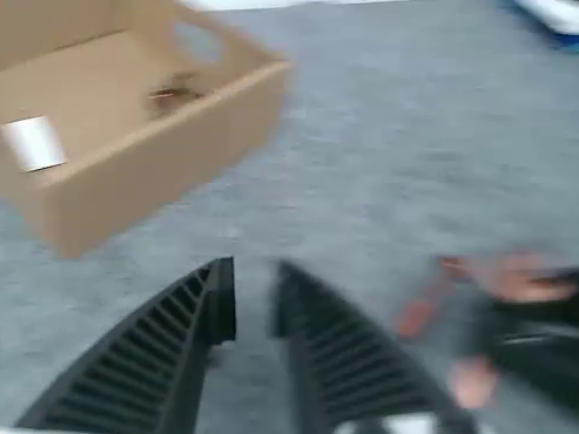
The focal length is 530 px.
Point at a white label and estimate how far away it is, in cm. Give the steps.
Pixel: (31, 136)
Endpoints: (13, 150), (56, 136)
Apparent size = sqrt((56 - 13)^2 + (150 - 136)^2) = 45 px
Real size ≈ 2.9 cm
Distance = focal length * real size / apparent size = 530 * 2.9 / 45 = 34.2 cm
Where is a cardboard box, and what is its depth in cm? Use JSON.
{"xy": [71, 45], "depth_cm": 44.3}
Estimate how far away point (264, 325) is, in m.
0.29
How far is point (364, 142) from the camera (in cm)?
42.2
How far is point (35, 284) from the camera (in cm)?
28.9
